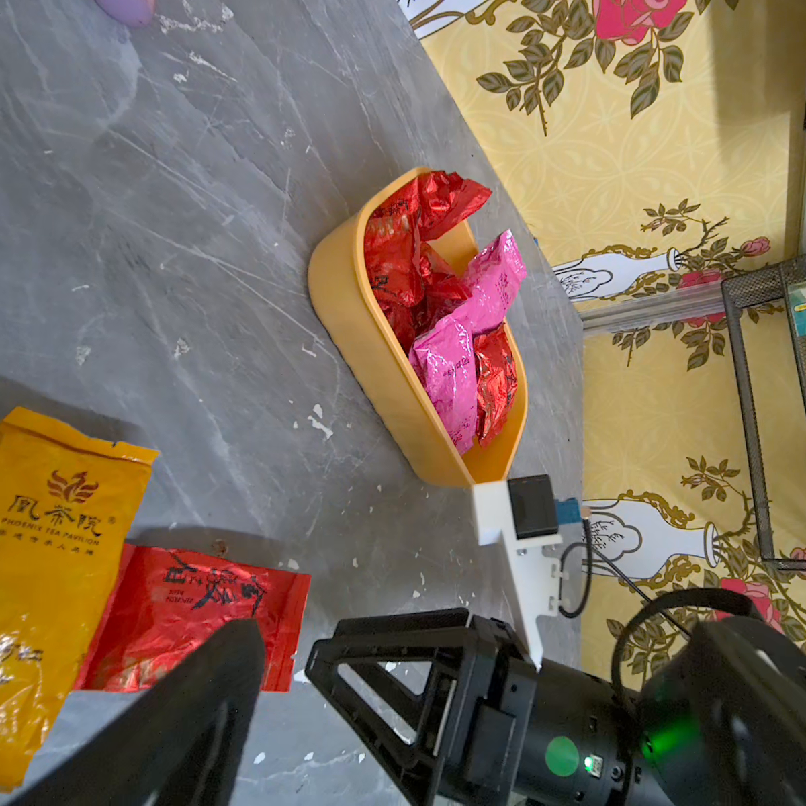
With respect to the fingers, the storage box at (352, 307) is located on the left.
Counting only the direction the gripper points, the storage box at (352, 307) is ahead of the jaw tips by 22 cm.
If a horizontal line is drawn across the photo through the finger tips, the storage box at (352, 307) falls above it.
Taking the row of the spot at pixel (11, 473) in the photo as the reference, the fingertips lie below it.
